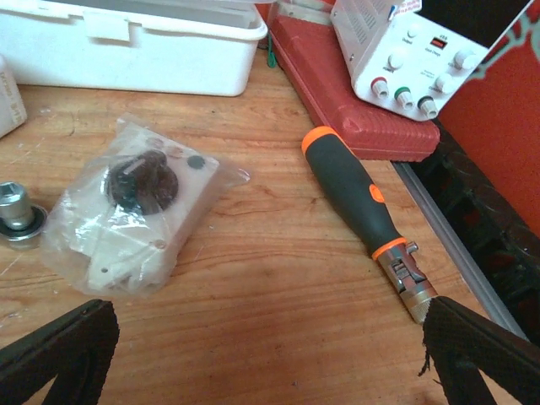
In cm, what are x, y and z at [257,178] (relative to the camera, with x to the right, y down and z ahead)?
(-0.8, -1.8, 27.2)

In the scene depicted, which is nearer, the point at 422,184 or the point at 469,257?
the point at 469,257

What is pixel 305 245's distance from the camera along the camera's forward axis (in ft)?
0.782

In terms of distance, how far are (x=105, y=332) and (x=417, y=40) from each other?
29.0 centimetres

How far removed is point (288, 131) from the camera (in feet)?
1.067

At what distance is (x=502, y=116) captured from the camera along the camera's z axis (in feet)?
1.028

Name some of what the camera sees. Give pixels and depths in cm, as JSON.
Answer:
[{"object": "white box", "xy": [126, 42], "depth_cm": 26.5}, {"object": "orange-black screwdriver handle", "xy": [355, 198], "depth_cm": 24.2}, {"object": "power supply", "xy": [405, 51], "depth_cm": 26.7}]

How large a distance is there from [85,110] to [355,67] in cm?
24.1

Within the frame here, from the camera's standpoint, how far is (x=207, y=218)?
0.764 feet

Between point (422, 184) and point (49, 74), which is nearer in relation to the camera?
point (49, 74)

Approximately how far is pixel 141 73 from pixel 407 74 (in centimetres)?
23.5

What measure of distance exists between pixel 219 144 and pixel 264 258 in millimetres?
117

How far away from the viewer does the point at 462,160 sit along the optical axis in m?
0.333

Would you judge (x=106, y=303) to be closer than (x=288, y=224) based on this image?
Yes

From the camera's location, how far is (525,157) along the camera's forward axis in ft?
0.963

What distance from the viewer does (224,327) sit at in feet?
0.610

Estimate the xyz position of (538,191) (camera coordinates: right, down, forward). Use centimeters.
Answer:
(23.8, -0.8, 28.4)

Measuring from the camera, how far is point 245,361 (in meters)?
0.177
